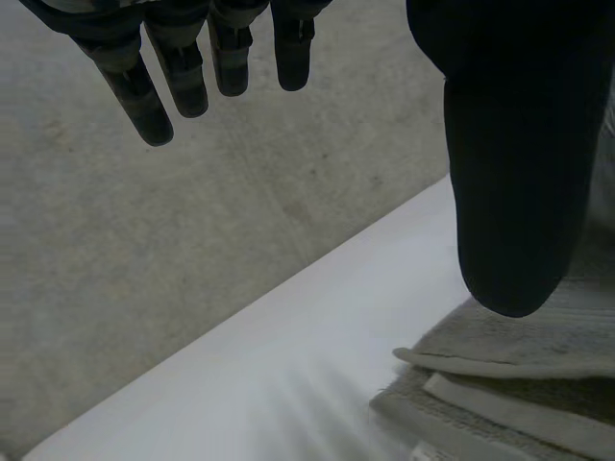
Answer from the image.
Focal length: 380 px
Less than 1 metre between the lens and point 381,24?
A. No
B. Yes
B
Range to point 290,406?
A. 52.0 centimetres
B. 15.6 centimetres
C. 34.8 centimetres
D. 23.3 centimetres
C
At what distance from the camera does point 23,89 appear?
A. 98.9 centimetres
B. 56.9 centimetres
B
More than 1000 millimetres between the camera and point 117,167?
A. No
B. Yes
A
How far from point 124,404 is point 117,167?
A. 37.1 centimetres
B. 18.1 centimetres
A
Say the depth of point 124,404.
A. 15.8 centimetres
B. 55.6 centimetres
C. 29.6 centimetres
B
